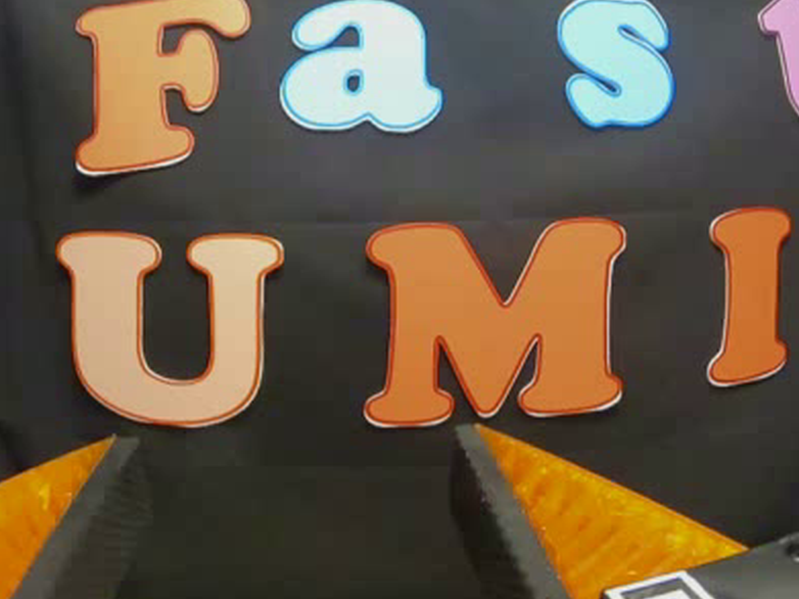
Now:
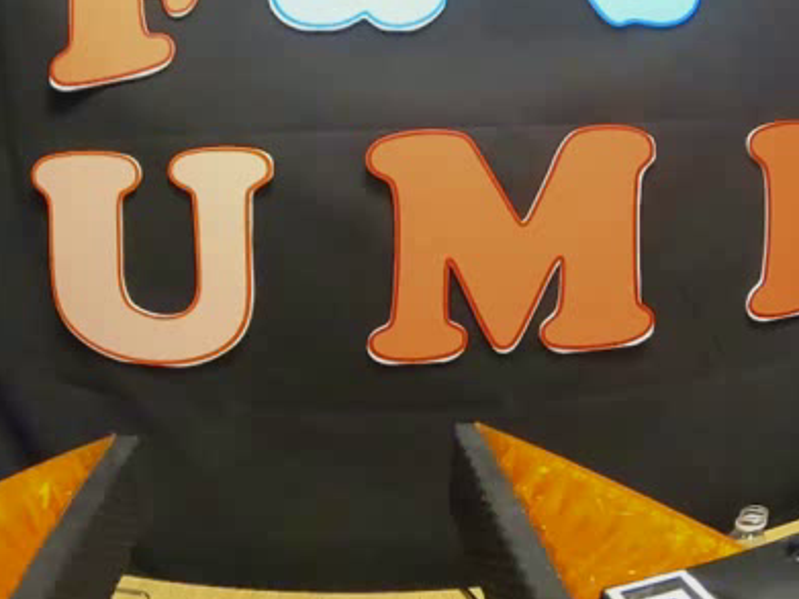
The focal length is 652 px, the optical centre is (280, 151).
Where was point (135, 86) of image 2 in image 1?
[157, 175]
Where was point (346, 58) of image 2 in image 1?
[349, 155]
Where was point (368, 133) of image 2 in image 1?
[369, 225]
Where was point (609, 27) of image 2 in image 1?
[588, 128]
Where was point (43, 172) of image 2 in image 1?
[68, 249]
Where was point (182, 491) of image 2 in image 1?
[193, 539]
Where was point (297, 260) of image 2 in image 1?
[302, 335]
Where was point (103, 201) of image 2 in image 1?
[124, 278]
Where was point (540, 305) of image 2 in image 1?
[520, 375]
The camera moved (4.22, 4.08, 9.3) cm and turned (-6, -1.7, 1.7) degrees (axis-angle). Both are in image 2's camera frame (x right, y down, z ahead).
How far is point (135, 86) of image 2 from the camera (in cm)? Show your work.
Same point in image 1: (157, 175)
Lens distortion: too large to triangulate
Estimated depth ≈ 88.8 cm
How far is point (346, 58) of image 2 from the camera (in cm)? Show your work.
Same point in image 1: (349, 155)
Lens distortion: too large to triangulate
Estimated depth ≈ 84.7 cm
